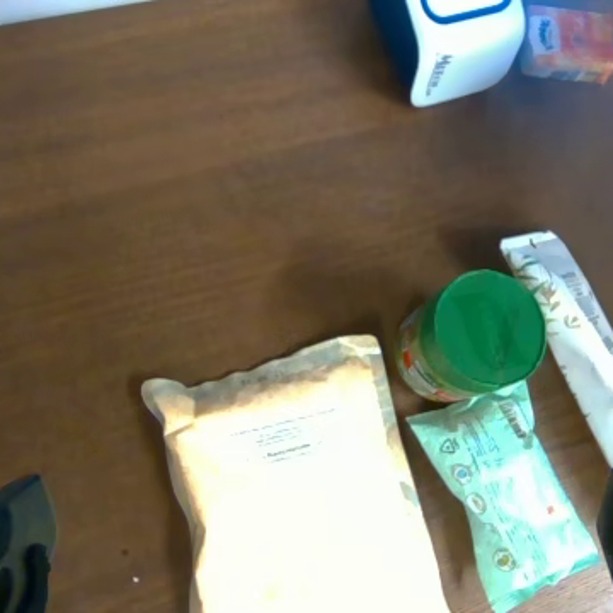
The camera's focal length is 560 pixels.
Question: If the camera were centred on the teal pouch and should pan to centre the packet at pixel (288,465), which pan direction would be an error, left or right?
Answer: right

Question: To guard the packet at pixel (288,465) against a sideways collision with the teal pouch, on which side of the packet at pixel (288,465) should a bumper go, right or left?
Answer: right

